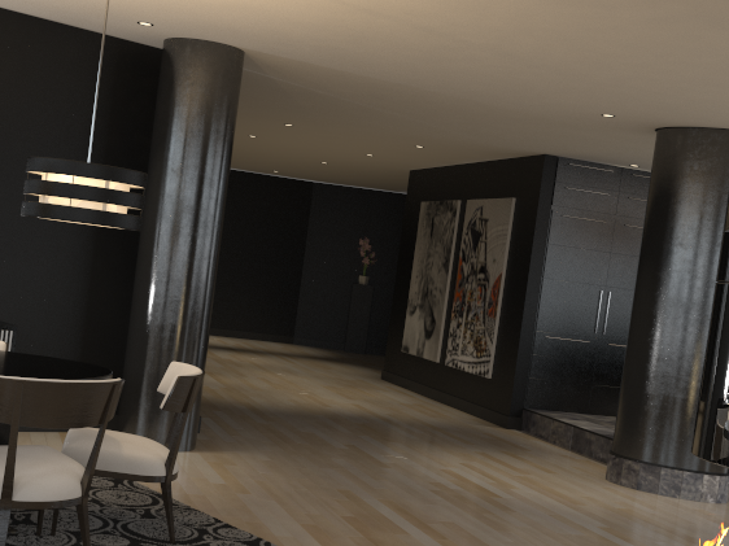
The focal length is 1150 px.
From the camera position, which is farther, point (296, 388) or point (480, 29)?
point (296, 388)

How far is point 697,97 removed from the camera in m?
7.43

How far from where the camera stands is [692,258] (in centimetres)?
853

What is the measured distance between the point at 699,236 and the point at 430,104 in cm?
230

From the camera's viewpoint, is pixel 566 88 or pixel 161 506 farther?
pixel 566 88

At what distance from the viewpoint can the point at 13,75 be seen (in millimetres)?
7383

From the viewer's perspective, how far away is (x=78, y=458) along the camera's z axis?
16.5 ft

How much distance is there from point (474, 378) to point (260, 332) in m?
7.31

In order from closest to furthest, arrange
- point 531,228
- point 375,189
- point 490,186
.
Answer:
point 531,228
point 490,186
point 375,189

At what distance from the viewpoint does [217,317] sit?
61.3 ft

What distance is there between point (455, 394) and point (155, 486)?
6.56m

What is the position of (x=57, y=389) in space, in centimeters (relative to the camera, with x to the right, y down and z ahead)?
(-117, 45, 432)

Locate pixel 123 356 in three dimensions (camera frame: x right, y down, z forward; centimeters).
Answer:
(-171, 59, 807)

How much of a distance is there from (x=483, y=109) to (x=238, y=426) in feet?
10.4

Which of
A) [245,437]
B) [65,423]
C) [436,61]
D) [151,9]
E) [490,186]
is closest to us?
[65,423]

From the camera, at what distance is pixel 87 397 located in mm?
4430

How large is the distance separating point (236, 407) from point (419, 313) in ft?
13.4

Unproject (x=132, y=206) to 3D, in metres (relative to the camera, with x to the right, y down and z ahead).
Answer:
(-1.03, -0.29, 5.05)

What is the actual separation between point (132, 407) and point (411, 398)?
19.1 feet

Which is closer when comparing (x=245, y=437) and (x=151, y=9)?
(x=151, y=9)

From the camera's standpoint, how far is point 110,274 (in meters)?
7.95

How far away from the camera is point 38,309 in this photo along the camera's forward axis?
7.62 metres

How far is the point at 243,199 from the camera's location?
1875cm
